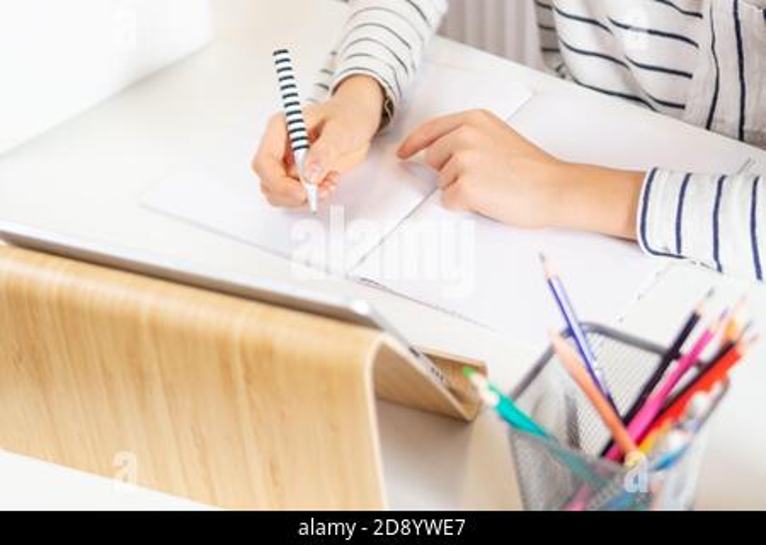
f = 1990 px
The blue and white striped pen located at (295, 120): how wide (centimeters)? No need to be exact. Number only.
1

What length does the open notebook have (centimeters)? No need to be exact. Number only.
40

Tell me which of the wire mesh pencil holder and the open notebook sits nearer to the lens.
wire mesh pencil holder

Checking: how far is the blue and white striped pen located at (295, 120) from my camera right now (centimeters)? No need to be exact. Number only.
137

